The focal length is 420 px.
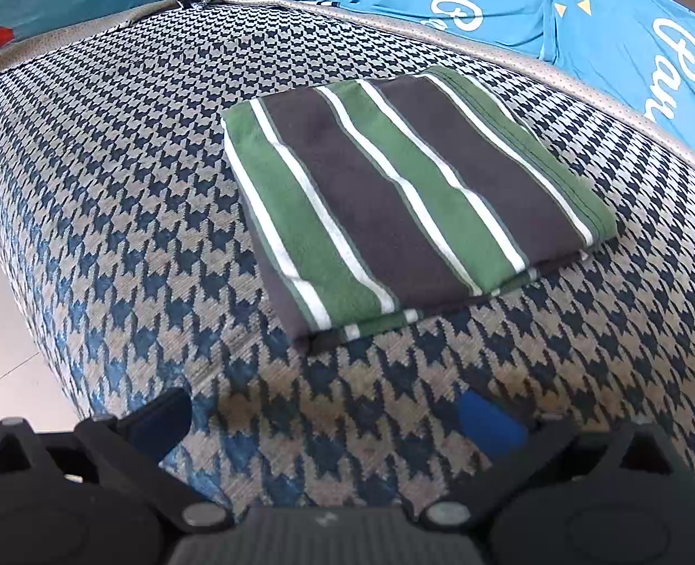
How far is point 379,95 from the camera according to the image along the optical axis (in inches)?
10.42

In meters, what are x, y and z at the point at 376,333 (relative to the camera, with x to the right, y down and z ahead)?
(0.013, 0.022, 0.180)

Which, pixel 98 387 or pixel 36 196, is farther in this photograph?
pixel 36 196

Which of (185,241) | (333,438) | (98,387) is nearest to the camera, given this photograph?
(333,438)

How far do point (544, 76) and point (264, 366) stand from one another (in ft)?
1.485

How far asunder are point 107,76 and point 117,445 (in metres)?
0.483

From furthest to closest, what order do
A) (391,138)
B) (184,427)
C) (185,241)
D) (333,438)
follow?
(391,138) → (185,241) → (333,438) → (184,427)

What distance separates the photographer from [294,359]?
6.73 inches

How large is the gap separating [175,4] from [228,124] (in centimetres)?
59.5

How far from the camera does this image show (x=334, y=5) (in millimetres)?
529

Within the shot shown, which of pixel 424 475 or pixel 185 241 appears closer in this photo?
pixel 424 475

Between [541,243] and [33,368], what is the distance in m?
0.721

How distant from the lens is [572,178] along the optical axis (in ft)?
0.714

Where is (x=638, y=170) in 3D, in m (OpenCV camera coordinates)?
(0.265, -0.103, 0.298)

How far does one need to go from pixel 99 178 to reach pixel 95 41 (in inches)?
17.49

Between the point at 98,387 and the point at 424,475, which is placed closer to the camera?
the point at 424,475

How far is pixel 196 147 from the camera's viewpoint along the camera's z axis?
0.929 feet

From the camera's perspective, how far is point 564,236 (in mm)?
196

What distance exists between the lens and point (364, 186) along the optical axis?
22.1 centimetres

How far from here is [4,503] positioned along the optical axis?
0.045 meters

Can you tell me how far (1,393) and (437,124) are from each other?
2.398 feet

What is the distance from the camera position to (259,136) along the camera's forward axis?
9.97 inches

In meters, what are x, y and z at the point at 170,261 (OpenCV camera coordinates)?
(-0.093, -0.011, 0.204)
